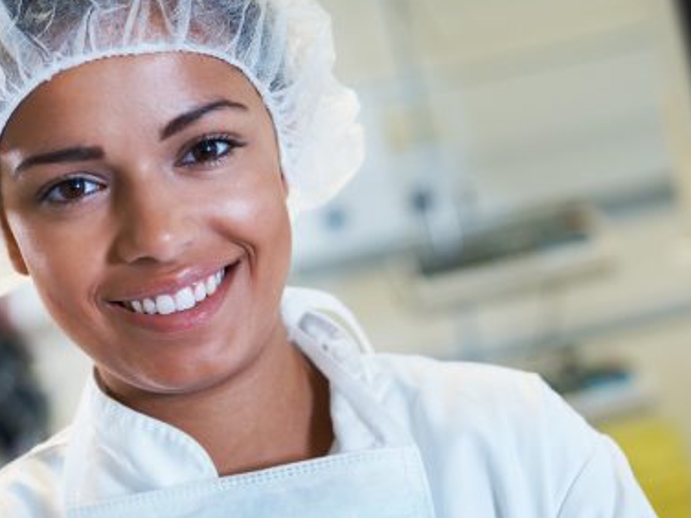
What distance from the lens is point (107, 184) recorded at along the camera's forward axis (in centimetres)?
94

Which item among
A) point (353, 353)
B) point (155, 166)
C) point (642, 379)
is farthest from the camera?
point (642, 379)

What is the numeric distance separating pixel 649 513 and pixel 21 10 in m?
0.59

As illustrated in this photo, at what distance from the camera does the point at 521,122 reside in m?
3.30

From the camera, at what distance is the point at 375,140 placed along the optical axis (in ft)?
10.7

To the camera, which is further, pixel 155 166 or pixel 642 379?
pixel 642 379

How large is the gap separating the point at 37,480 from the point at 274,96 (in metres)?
0.35

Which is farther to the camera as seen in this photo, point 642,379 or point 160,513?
point 642,379

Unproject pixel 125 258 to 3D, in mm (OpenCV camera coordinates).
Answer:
(-147, -1, 926)

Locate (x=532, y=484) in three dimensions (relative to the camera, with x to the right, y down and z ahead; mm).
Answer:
(141, 170, 1062)

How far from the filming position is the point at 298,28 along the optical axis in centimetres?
110

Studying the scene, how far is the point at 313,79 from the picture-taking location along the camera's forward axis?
111 cm

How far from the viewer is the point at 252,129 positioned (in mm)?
1001

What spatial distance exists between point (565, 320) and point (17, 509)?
2430mm

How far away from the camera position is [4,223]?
1047mm

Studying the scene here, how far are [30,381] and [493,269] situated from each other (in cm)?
105

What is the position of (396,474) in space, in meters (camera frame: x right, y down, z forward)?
(0.04, 0.16, 1.03)

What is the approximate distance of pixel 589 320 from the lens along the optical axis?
3.33 meters

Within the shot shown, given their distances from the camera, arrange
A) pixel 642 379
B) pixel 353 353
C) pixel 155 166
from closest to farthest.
pixel 155 166
pixel 353 353
pixel 642 379

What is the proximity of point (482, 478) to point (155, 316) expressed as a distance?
29 cm

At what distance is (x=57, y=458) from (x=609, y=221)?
7.99ft

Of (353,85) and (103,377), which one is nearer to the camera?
(103,377)

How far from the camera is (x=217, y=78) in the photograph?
99cm
